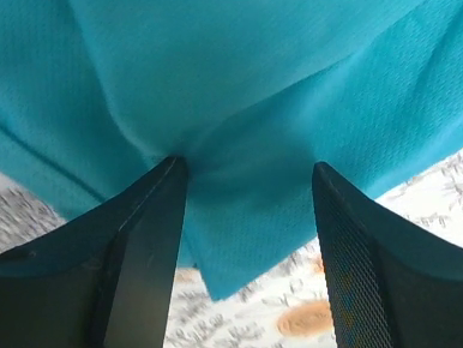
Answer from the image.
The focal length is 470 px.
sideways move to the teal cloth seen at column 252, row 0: Right: 0.002 meters.
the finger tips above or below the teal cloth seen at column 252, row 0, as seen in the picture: Below.
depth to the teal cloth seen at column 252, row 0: 0.117 meters.
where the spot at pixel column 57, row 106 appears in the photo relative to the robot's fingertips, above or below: Above.
